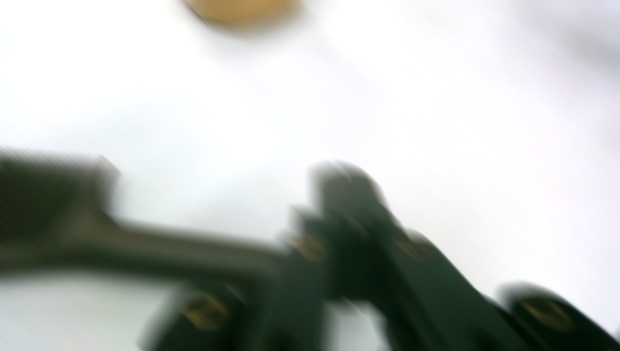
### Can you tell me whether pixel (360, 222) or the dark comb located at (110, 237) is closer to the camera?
Pixel (360, 222).

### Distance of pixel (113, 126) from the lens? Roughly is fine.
6 inches.

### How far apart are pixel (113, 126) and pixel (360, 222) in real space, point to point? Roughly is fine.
5 inches.

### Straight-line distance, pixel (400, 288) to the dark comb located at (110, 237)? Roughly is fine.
4 inches.

